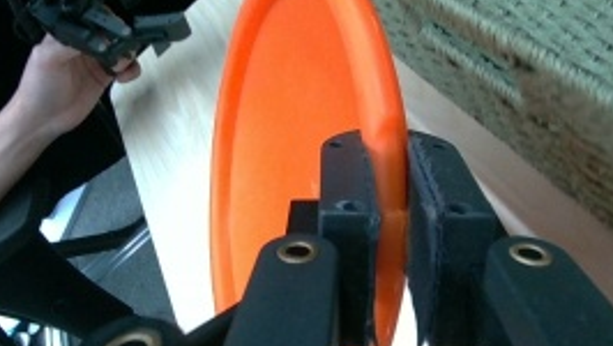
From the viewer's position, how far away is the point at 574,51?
0.926 ft

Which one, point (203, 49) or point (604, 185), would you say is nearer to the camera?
point (604, 185)

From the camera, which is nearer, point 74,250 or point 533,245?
point 533,245

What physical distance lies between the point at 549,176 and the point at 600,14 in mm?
111

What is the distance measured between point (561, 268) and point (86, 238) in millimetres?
1565

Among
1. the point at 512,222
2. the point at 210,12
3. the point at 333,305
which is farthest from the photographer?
the point at 210,12

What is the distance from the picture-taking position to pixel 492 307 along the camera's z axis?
0.228ft

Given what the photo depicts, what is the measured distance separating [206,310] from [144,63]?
34.3cm

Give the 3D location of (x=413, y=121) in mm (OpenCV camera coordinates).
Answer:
(72, -35, 332)

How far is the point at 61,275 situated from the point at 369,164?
1.969 feet

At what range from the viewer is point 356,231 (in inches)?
3.03

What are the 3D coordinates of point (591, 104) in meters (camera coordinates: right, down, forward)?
(0.090, -0.021, 0.152)

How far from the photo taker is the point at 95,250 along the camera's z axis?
1.48 metres

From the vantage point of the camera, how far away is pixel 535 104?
0.20m

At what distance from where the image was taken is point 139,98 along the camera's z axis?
55.8 cm

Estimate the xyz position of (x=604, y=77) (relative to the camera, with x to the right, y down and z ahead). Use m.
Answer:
(0.167, -0.053, 0.266)

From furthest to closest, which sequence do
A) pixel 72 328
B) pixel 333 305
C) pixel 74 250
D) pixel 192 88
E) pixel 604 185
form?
pixel 74 250, pixel 72 328, pixel 192 88, pixel 604 185, pixel 333 305

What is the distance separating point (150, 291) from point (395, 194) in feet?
4.73

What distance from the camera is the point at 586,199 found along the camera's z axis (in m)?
0.23

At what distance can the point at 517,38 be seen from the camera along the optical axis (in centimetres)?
17.0

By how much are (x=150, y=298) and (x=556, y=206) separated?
132.6 centimetres

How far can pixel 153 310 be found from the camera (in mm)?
1392

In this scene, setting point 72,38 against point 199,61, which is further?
point 199,61
